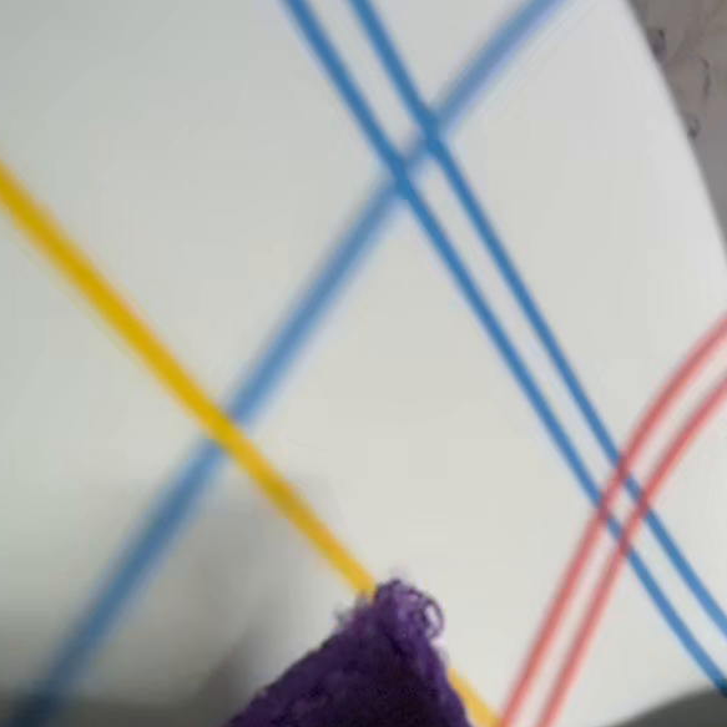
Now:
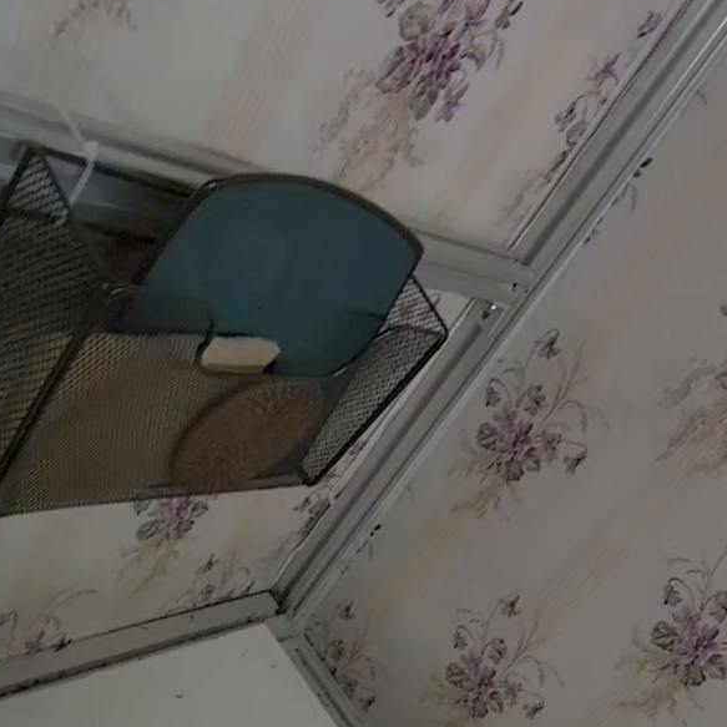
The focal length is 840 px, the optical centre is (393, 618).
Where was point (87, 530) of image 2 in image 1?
hidden
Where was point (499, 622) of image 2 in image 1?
hidden
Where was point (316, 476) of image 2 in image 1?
hidden
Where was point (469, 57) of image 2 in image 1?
out of view
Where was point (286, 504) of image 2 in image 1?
hidden
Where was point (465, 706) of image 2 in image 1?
hidden
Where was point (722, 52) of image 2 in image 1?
out of view
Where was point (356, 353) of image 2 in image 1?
out of view
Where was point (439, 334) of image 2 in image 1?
out of view
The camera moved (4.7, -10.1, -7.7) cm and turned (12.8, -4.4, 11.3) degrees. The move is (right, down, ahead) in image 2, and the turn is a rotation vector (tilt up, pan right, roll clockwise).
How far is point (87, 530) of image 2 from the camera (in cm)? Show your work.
Same point in image 1: hidden, so can't triangulate
Estimated depth ≈ 63.2 cm
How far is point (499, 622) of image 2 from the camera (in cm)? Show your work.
Same point in image 1: hidden, so can't triangulate
Estimated depth ≈ 82.9 cm
